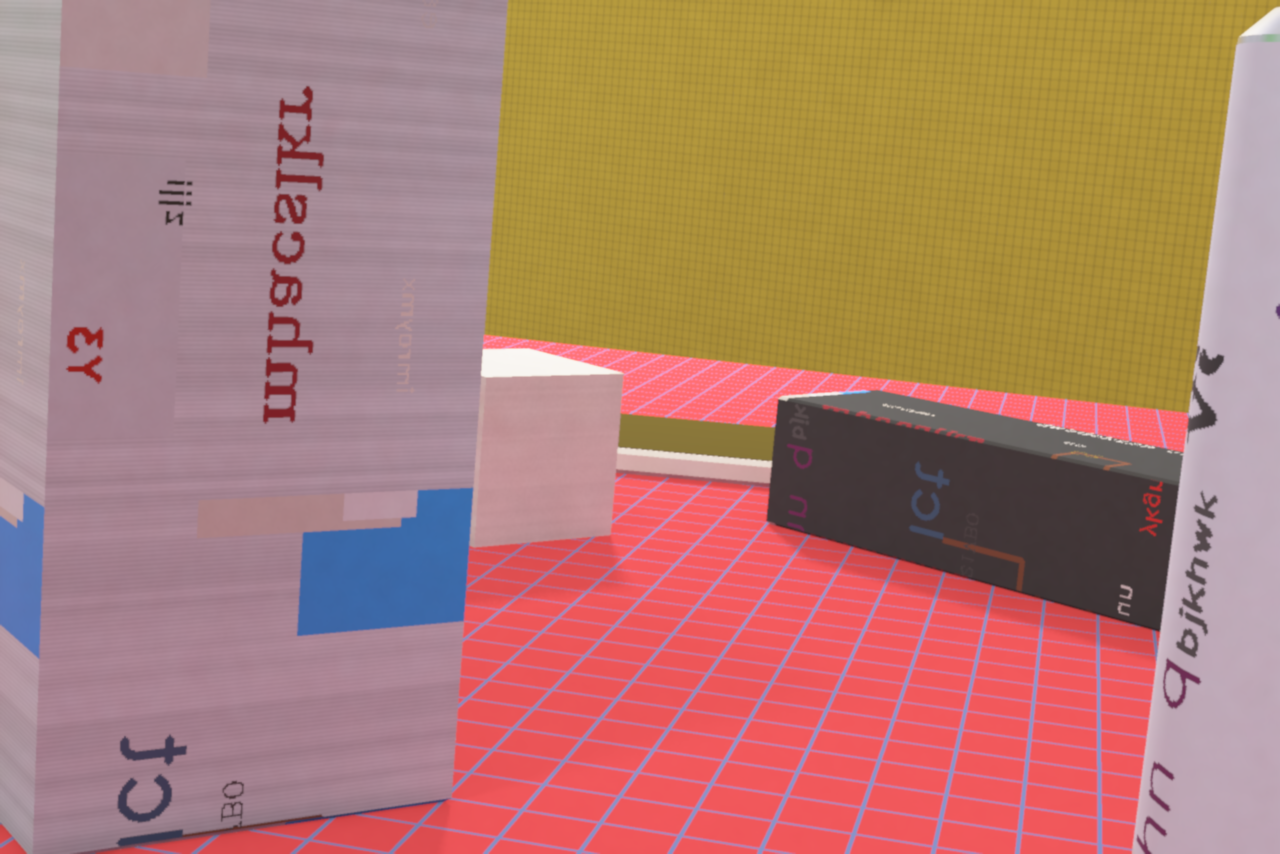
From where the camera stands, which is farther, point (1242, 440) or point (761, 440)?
point (761, 440)

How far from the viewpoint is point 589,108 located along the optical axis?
453.8cm

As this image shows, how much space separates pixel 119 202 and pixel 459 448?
6.7cm

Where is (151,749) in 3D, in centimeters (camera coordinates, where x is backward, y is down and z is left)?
(-29.0, 4.7, 7.2)

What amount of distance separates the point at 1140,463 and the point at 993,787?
0.16 metres

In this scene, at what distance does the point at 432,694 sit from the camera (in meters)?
0.32

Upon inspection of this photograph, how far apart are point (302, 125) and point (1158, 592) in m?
0.27

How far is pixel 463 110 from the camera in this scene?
30.0cm

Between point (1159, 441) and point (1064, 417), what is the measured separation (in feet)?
0.18

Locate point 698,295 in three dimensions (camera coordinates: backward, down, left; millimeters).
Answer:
(-4402, -294, -131)

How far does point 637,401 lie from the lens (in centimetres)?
77.0

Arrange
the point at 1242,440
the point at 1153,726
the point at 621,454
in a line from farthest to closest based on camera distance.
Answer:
the point at 621,454 > the point at 1153,726 > the point at 1242,440

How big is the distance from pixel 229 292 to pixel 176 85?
0.099 ft

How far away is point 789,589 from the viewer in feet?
1.59

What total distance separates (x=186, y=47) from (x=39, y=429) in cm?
5.7

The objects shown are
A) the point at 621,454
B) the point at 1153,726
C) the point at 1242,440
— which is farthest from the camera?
the point at 621,454

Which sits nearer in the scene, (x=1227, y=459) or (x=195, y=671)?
(x=1227, y=459)

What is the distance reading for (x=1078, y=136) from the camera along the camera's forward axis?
3842 millimetres

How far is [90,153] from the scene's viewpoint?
269 mm

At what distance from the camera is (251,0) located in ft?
0.91

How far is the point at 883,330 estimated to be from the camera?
13.558ft

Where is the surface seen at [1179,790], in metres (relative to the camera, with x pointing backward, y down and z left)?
(-0.265, 0.049, -0.073)
